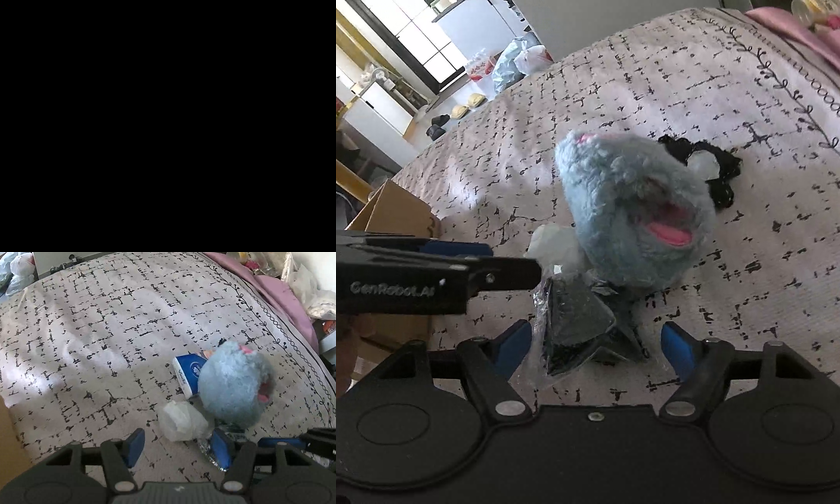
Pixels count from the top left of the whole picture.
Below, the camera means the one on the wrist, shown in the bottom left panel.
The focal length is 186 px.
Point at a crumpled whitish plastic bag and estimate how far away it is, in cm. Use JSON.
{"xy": [181, 421], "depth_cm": 18.2}
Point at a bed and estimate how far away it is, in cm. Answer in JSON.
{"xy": [87, 326], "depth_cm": 24.6}
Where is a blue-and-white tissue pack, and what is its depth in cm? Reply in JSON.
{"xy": [185, 376], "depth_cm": 21.7}
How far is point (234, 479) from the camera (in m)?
0.06
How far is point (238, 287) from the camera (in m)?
0.33
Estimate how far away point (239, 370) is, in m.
0.16
